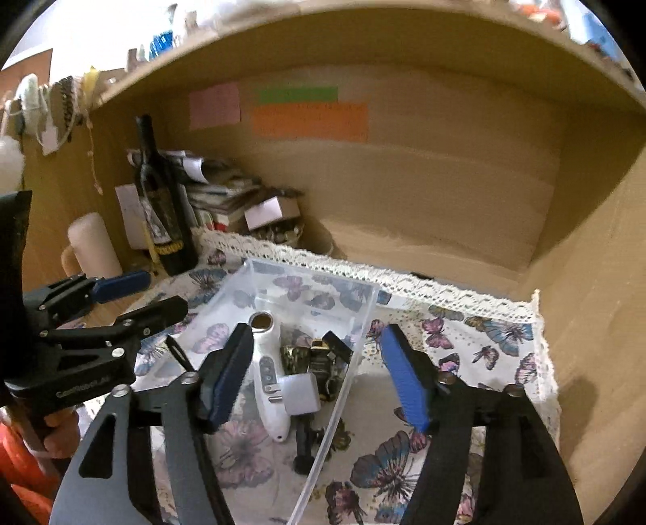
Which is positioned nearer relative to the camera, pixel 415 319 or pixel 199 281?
pixel 415 319

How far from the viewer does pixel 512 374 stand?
0.22 meters

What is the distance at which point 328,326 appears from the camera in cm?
31.0

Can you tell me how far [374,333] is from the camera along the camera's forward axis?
11.76 inches

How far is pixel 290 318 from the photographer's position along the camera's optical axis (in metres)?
0.32

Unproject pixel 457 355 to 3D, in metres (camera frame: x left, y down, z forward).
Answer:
(-0.174, 0.109, 0.260)

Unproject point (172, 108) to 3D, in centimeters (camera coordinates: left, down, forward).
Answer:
(33.7, -37.2, 42.1)

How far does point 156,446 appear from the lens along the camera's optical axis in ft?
0.53

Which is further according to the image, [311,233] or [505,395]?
[311,233]

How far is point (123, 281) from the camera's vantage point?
159 millimetres

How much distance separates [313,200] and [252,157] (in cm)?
14.6

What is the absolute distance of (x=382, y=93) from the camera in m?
0.29

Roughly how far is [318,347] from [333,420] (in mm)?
120

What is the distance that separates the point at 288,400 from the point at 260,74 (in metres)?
0.47

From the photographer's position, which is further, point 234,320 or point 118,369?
point 234,320

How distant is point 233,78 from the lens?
33.9cm

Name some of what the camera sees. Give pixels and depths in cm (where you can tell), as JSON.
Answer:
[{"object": "clear plastic box", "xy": [311, 275]}, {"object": "white plug adapter", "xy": [300, 393], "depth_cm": 19.3}, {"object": "round window", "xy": [261, 321]}, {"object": "dark wine bottle", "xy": [161, 210], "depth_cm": 33.8}, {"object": "butterfly-print cloth", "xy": [464, 347], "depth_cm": 26.7}]

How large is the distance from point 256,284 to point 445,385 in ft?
0.94
